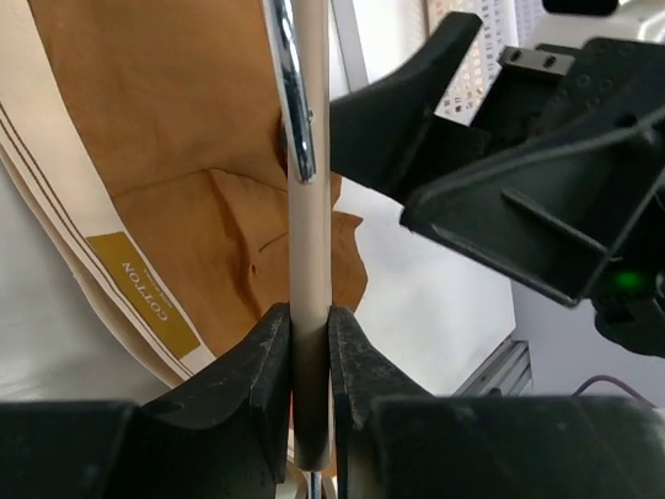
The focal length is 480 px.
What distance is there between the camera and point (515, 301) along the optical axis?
0.816 meters

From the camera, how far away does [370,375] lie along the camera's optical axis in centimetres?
8.8

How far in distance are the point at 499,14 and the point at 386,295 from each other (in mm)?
306

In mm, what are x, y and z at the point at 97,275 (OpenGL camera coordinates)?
(-99, -11, -201)

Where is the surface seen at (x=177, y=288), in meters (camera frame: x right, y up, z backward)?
(-0.077, -0.019, -0.237)

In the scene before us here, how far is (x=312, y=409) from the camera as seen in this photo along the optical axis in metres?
0.130

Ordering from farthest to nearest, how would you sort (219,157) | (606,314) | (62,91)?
(606,314) > (219,157) > (62,91)

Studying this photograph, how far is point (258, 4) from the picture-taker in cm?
31.0

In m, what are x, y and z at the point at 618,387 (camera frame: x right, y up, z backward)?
(0.449, -0.217, -0.744)

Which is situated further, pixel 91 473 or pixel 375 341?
pixel 375 341

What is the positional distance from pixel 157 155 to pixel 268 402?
0.596 ft

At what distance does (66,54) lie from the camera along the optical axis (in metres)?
0.202

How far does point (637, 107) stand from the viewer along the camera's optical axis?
16.1 cm

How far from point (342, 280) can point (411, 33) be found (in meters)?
0.316

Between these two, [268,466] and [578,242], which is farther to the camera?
[578,242]

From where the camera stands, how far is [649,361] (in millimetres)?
717

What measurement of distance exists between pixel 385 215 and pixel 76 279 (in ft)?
0.940

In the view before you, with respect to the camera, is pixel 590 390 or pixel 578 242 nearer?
pixel 578 242

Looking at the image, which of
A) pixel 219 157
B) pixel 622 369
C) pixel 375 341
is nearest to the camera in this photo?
pixel 219 157

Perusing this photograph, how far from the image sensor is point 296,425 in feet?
0.428

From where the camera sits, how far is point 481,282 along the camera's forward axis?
656 mm

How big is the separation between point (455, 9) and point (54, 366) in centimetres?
52.1

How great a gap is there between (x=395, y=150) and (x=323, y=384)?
151 millimetres
